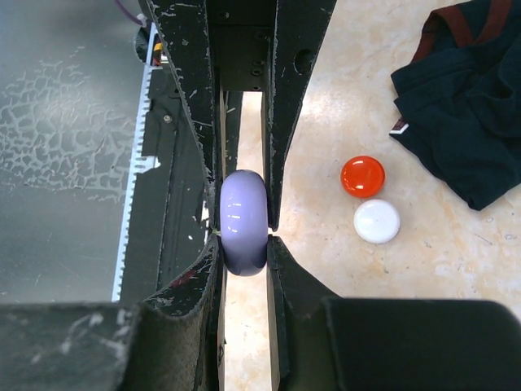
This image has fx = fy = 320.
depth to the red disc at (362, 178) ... 14.1 inches
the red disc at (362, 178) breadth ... 1.8 inches
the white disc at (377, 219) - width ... 1.9 inches
